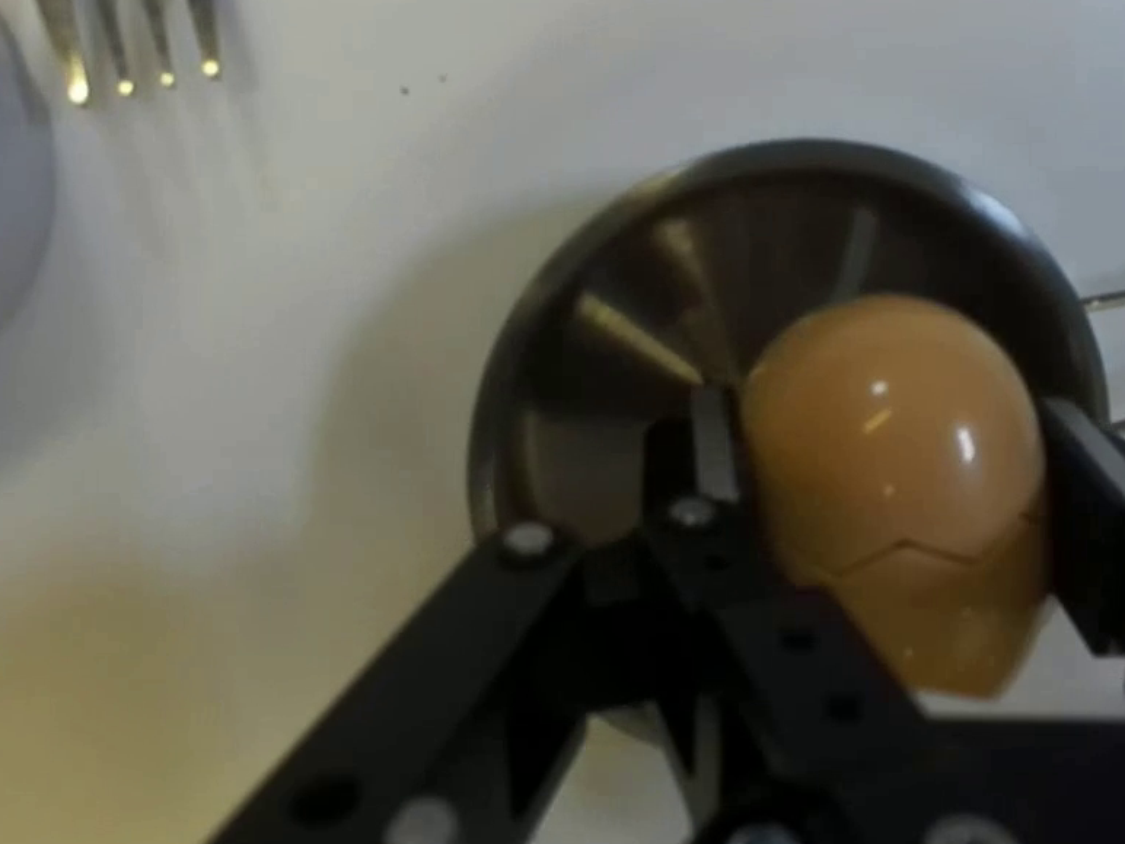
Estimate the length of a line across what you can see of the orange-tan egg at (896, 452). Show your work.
Actual span ≈ 5.6 cm
Opposite edges: (864, 298), (945, 689)
Span in the image = √((945 − 864)² + (689 − 298)²) = 399 px
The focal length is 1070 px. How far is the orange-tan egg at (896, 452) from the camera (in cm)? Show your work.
Depth = focal length × actual span / span in the image = 1070 × 5.6 / 399 = 15.0 cm
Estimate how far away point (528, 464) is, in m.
0.181
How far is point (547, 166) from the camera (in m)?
0.174
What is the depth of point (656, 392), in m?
0.180
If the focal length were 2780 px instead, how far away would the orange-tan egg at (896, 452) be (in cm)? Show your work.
Depth = focal length × actual span / span in the image = 2780 × 5.6 / 399 = 39.0 cm
